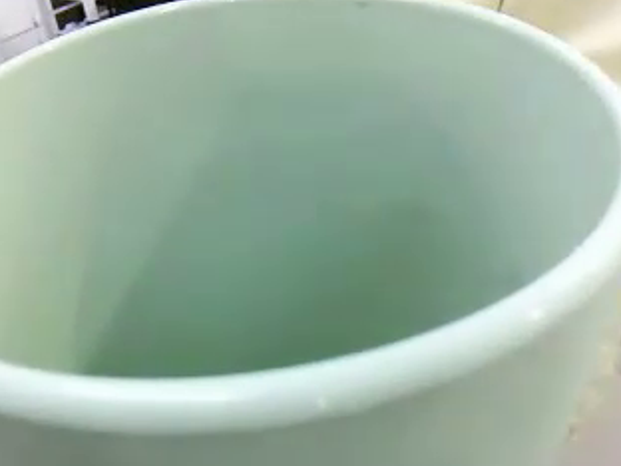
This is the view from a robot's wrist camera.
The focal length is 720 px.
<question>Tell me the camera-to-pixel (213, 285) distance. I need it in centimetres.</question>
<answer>Approx. 12.6 cm</answer>
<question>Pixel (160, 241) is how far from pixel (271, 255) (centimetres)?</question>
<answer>Approx. 2.0 cm</answer>
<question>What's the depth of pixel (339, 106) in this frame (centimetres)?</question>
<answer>Approx. 11.1 cm</answer>
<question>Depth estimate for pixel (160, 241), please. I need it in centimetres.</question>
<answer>Approx. 11.8 cm</answer>
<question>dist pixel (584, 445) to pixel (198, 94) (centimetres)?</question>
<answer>Approx. 158.0 cm</answer>
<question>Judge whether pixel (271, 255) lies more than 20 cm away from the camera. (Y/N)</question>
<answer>N</answer>
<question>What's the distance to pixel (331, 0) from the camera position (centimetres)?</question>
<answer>Approx. 10.4 cm</answer>
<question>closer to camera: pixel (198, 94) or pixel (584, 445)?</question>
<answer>Pixel (198, 94)</answer>
